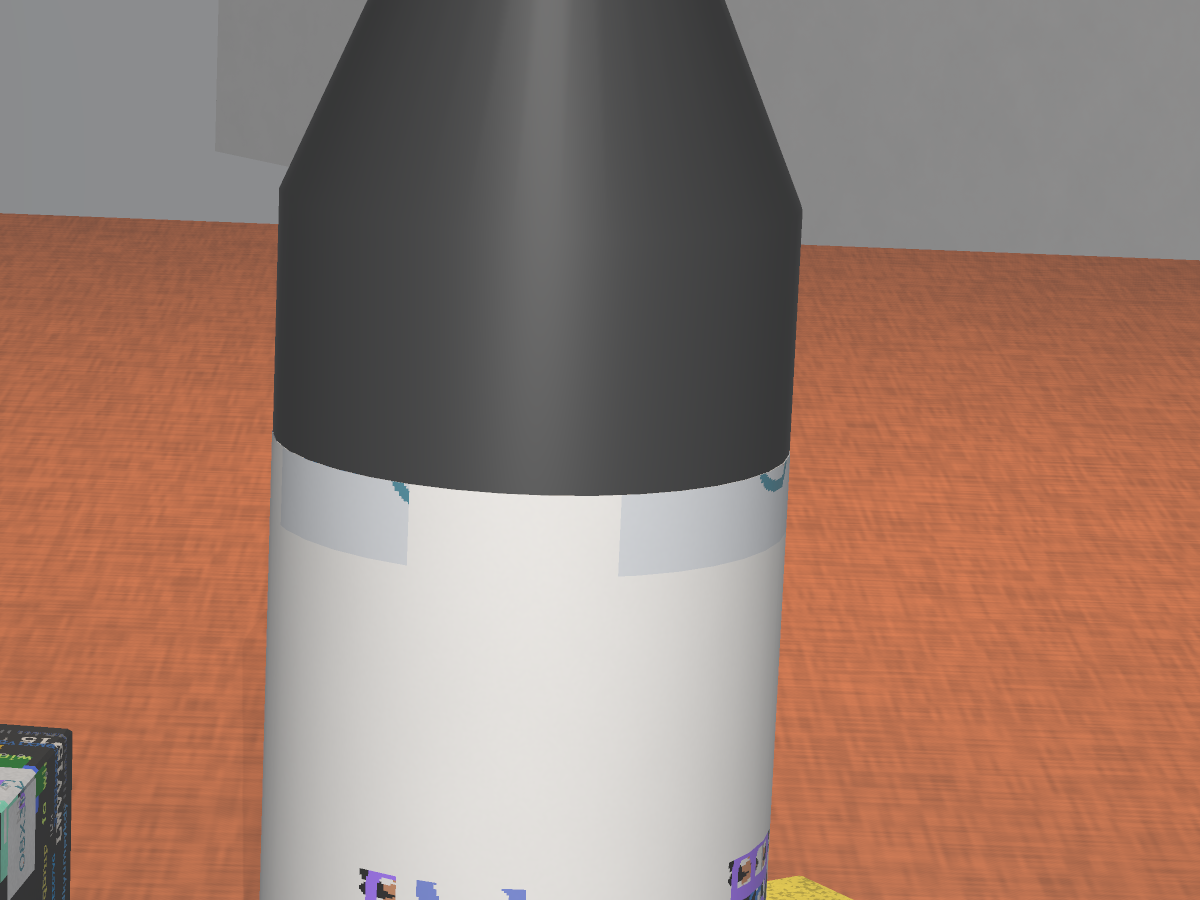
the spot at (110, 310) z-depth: 1.513 metres
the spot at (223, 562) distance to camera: 1.138 metres
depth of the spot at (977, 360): 1.490 metres
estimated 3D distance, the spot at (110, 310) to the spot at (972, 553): 0.444 metres
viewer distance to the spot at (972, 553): 1.189 metres
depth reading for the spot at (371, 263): 0.561 metres
